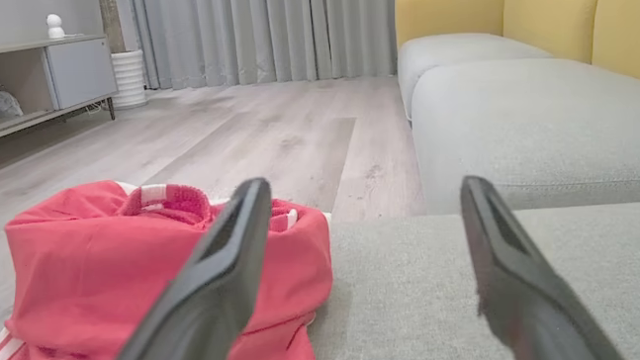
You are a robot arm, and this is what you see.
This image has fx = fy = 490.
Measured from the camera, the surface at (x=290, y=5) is 359 centimetres away.
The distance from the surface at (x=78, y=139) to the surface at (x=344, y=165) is 151 centimetres.
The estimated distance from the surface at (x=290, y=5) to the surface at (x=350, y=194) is 249 centimetres.
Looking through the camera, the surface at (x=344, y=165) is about 179 centimetres away.
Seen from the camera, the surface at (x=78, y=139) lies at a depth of 253 centimetres.
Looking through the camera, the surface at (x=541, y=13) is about 197 centimetres away.
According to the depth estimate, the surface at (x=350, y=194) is 153 centimetres from the camera.
